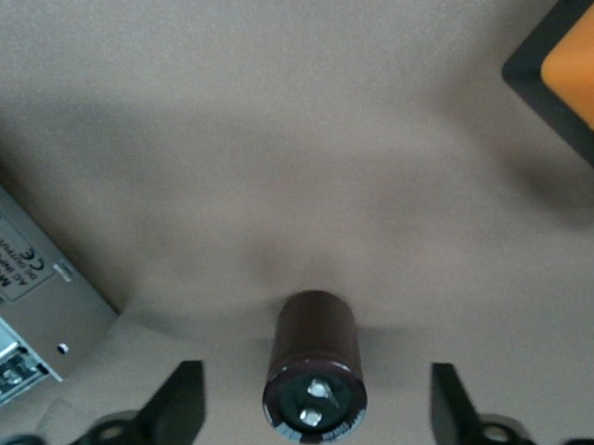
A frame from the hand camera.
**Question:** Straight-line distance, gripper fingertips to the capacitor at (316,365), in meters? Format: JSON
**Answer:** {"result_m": 0.045}

